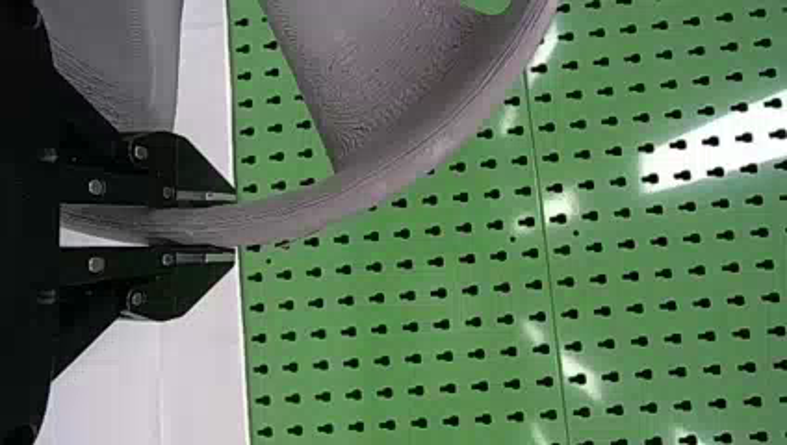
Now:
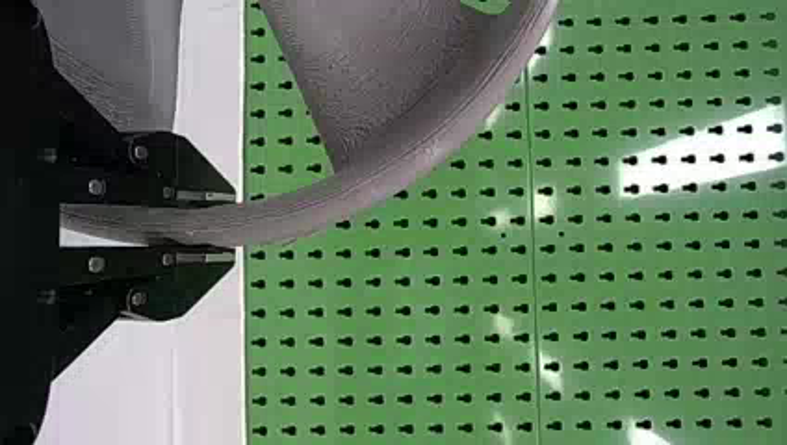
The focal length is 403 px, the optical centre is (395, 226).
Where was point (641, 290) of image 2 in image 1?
[671, 289]
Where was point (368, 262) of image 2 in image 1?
[369, 276]
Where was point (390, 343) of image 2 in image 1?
[399, 364]
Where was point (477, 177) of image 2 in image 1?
[480, 178]
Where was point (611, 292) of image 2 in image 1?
[637, 293]
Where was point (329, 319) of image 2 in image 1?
[332, 341]
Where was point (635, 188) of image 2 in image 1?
[654, 177]
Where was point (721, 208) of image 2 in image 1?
[753, 192]
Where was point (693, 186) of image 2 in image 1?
[719, 170]
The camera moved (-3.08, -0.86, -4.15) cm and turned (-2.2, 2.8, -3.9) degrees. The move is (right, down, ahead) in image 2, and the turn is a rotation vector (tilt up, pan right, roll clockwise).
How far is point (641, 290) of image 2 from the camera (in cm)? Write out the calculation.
Same point in image 1: (671, 289)
Lens distortion: small
Corrected for the turn = (671, 289) rotated by (2.2, -2.8, 3.9) degrees = (637, 289)
Shift in x = 637 - 641 = -4 px, too small to triangulate
Depth by eye ≈ 67.5 cm
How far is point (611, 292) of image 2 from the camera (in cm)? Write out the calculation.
Same point in image 1: (637, 293)
Lens distortion: small
Corrected for the turn = (637, 293) rotated by (2.2, -2.8, 3.9) degrees = (605, 291)
Shift in x = 605 - 611 = -6 px, too small to triangulate
Depth by eye ≈ 67.6 cm
